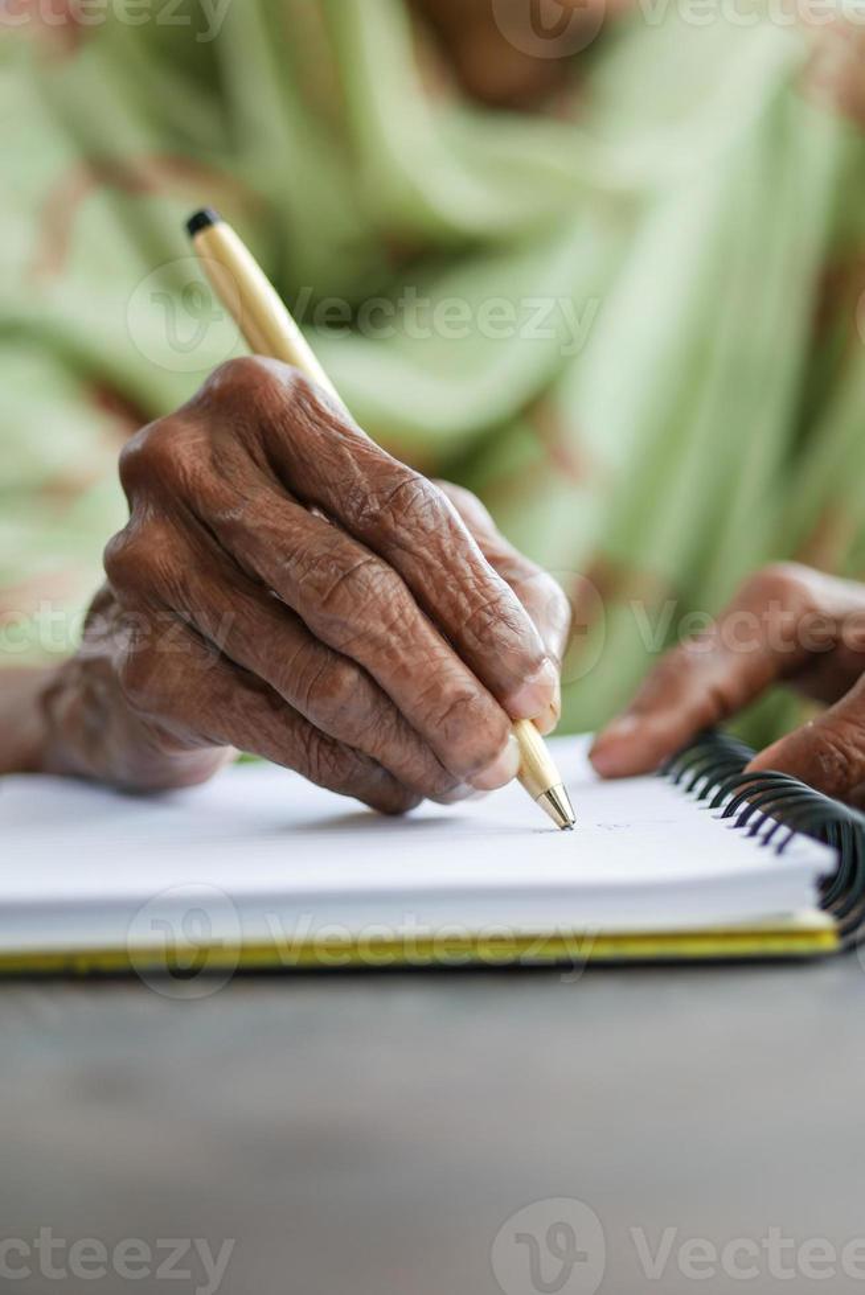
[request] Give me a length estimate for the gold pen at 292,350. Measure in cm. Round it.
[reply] roughly 13 cm
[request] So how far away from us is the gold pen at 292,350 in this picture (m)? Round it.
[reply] roughly 0.34 m
